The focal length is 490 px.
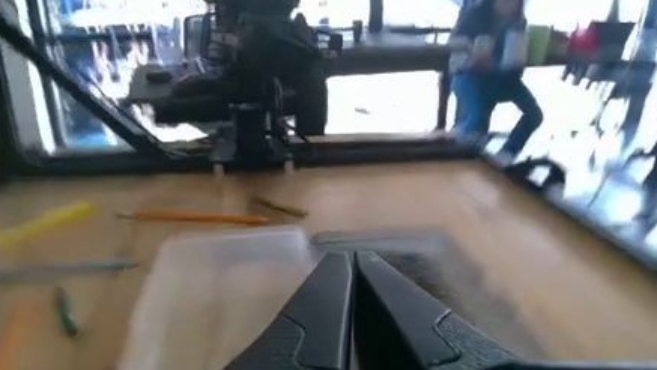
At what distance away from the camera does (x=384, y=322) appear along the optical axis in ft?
0.24

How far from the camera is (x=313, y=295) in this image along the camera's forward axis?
81mm

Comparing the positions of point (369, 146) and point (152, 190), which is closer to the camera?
point (152, 190)

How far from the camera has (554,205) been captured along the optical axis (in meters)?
0.62

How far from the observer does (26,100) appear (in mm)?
685

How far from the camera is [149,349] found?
0.36 metres

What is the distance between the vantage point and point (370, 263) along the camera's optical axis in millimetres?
97

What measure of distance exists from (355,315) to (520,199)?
1.975 ft

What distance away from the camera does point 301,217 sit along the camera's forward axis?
0.59m

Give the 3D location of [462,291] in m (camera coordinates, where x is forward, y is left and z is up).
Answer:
(0.431, -0.116, -0.092)

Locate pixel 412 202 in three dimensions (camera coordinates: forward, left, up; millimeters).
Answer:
(634, -107, -22)

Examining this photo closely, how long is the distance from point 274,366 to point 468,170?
0.72m

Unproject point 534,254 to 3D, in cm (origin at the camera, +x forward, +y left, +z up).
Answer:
(50.2, -20.7, -7.1)

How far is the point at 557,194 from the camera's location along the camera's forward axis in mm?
638

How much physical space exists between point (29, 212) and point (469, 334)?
653 millimetres

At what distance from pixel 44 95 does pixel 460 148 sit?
2.140ft

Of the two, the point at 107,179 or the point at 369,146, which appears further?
the point at 369,146

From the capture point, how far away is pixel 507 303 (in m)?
0.41

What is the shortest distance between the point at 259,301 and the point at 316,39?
1.076ft

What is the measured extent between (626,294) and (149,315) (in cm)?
41.1

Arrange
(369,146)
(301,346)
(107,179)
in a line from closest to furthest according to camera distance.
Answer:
(301,346) → (107,179) → (369,146)

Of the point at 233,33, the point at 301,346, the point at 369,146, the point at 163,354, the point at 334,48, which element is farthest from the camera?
the point at 369,146

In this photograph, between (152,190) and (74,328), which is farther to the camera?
(152,190)
